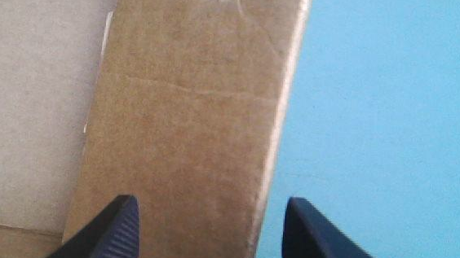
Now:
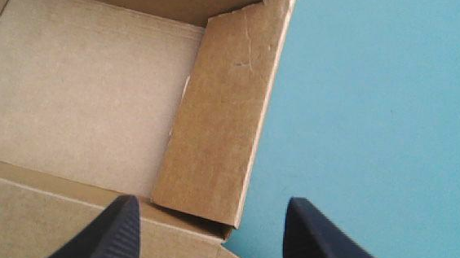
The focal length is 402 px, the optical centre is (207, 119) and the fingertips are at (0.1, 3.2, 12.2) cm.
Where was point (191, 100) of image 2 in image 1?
[117, 66]
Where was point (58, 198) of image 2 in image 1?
out of view
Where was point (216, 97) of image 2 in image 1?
[166, 70]
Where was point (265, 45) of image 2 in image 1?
out of view
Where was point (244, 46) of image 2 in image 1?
out of view
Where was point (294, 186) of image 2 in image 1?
[304, 190]
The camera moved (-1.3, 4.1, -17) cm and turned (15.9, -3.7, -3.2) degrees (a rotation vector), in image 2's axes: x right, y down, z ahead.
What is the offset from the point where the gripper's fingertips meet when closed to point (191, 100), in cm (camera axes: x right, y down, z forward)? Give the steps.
In image 1: (117, 66)
Lens distortion: small
Without the rotation = (117, 66) rotated by (-15.9, 3.7, 3.2) degrees = (144, 174)
Parallax in y = 174 - 100 = 74 px
Pixels from centre = 174 - 119 = 55 px
Depth = (focal length * move down - pixels from centre * move ahead) / parallax = (402 * 4.1 - 55 * (-17)) / 74 = (1648.2 - (-935)) / 74 = 2583.2 / 74 = 34.9 cm
Right of the camera = (x - centre x) * depth / focal length = (191 - 207) * 34.9 / 402 = -1.4 cm
Down from the camera = (y - centre y) * depth / focal length = (100 - 119) * 34.9 / 402 = -1.6 cm
Offset = (right, down, depth) - fingertips = (-1.4, -1.6, 34.9) - (0.1, 3.2, 12.2) = (-1.5, -4.8, 22.7) cm
Would closing now pinch that exact spot? no
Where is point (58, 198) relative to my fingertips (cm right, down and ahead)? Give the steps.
In image 1: out of view, so can't triangulate
Estimated depth ≈ 26.9 cm
Right of the camera = (x - centre x) * depth / focal length = (58 - 207) * 26.9 / 402 = -10.0 cm
Down from the camera = (y - centre y) * depth / focal length = (198 - 119) * 26.9 / 402 = 5.3 cm
Offset = (right, down, depth) - fingertips = (-10.0, 5.3, 26.9) - (0.1, 3.2, 12.2) = (-10.1, 2.1, 14.7) cm
Would closing now pinch that exact spot? no
